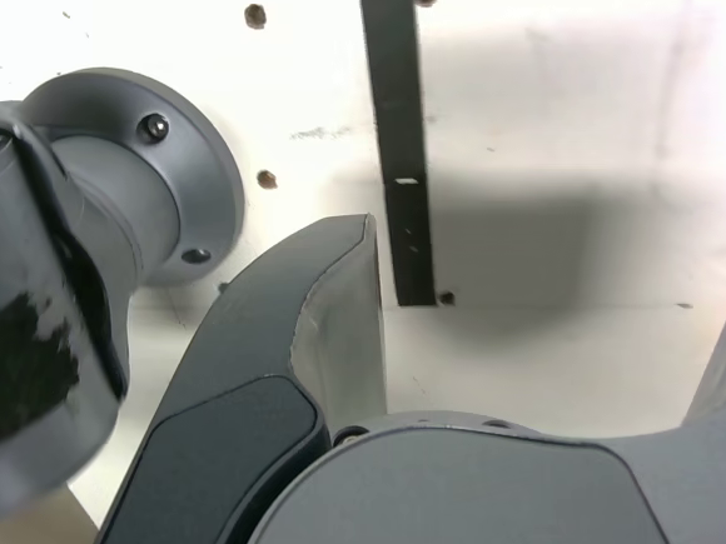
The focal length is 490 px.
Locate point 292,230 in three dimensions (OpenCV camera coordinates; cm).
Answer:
(-3.3, -2.0, 23.2)

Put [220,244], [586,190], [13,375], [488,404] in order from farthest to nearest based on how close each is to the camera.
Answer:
[488,404] → [220,244] → [586,190] → [13,375]

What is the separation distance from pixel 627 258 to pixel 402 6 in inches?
5.70

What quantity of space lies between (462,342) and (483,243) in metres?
0.061

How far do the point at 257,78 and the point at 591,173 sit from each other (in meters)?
0.141

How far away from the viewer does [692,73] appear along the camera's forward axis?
173 millimetres

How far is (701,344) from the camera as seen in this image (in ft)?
0.779

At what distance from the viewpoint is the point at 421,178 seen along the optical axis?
0.209m

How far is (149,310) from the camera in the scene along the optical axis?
27.4 cm

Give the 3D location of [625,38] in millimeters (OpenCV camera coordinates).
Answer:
(93, -83, 170)

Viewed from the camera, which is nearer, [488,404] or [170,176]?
[170,176]

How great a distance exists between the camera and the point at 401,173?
0.209 meters

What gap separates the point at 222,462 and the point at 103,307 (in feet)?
0.400

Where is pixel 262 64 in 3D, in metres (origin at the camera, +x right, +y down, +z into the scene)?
(-0.040, -0.082, 0.192)

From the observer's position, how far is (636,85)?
17.8cm

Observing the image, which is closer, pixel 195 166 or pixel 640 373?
pixel 195 166

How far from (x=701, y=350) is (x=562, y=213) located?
10.9cm

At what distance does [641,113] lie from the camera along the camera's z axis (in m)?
0.183

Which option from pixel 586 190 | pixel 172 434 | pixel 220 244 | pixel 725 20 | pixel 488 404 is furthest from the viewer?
pixel 488 404

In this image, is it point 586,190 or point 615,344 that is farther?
point 615,344

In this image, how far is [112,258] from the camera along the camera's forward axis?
169 millimetres

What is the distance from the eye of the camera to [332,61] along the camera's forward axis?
0.188 meters

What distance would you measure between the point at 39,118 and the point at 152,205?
0.194 feet
